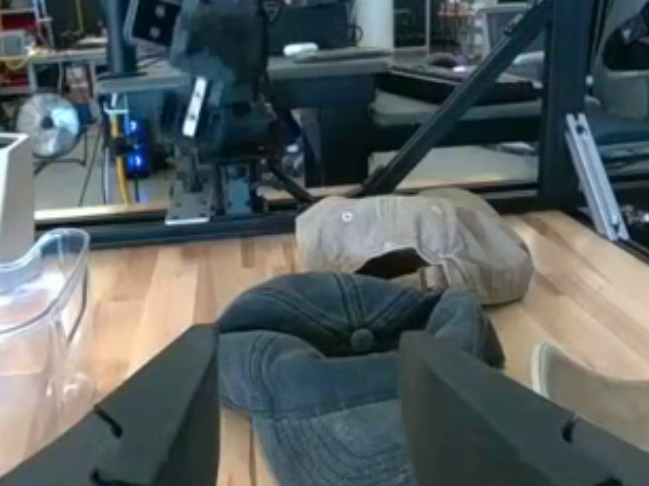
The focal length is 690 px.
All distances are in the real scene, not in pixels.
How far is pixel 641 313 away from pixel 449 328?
167 mm

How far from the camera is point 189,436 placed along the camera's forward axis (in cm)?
7.4

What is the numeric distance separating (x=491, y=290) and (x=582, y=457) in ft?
1.39

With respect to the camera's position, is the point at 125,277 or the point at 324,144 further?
the point at 324,144

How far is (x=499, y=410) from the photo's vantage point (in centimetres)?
8.0

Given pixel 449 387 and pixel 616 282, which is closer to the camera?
pixel 449 387

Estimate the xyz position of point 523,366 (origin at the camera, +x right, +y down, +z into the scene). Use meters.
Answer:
(0.116, 0.073, 0.418)

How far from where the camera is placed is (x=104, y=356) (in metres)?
0.43

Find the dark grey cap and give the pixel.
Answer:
(360, 406)

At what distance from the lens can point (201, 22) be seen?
0.53 meters

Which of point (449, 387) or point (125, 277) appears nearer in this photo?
point (449, 387)

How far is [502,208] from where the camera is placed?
666mm

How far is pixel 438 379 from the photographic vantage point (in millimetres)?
90

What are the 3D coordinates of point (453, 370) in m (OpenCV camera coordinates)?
(0.016, 0.017, 0.091)

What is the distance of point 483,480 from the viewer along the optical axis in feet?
0.26

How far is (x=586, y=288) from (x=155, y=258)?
33.7cm

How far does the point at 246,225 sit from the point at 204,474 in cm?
54.6

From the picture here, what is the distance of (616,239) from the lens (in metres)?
0.59
